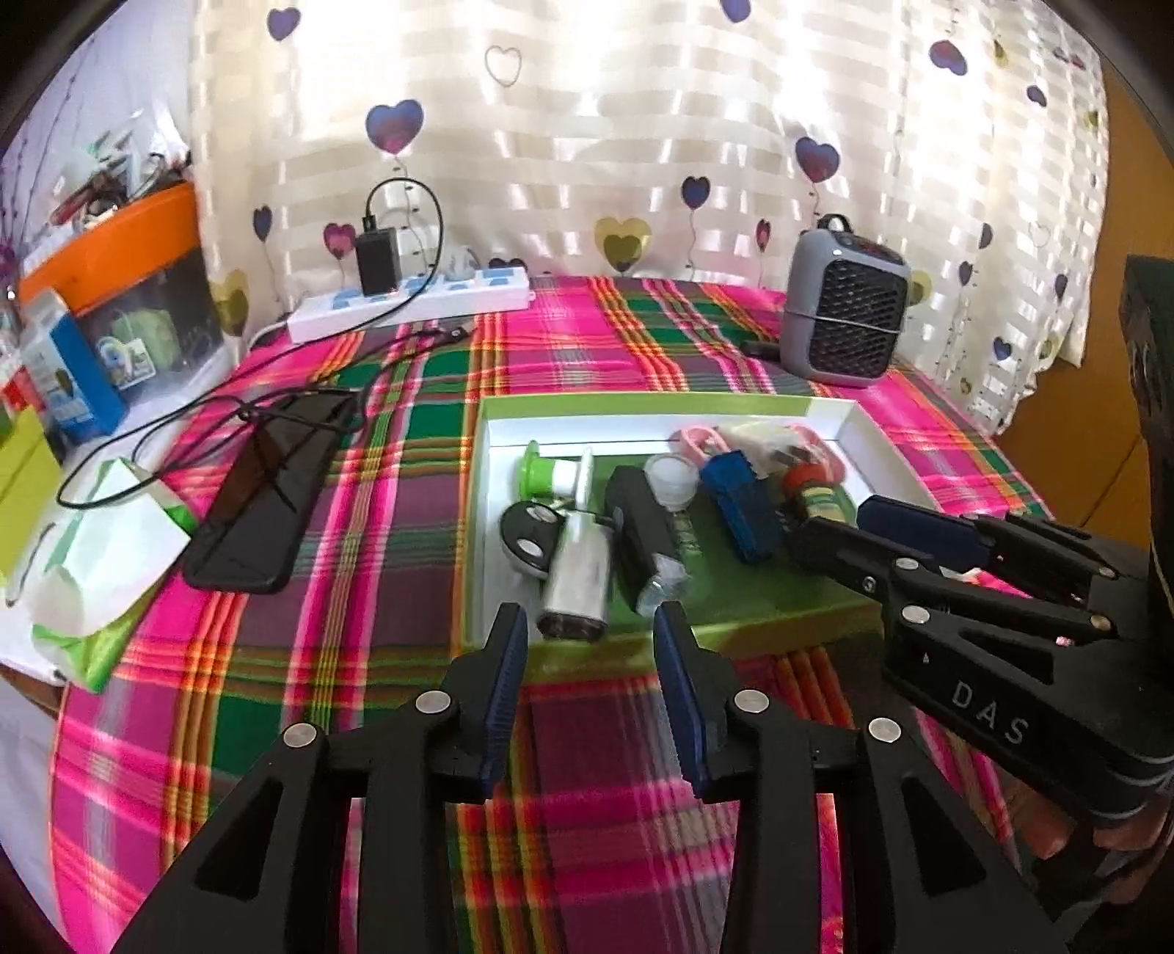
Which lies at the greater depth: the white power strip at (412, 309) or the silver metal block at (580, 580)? white power strip
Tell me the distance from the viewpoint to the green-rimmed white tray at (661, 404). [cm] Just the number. 25
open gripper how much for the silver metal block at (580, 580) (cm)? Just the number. 2
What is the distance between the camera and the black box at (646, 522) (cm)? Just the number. 18
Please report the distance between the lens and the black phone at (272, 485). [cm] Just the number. 22
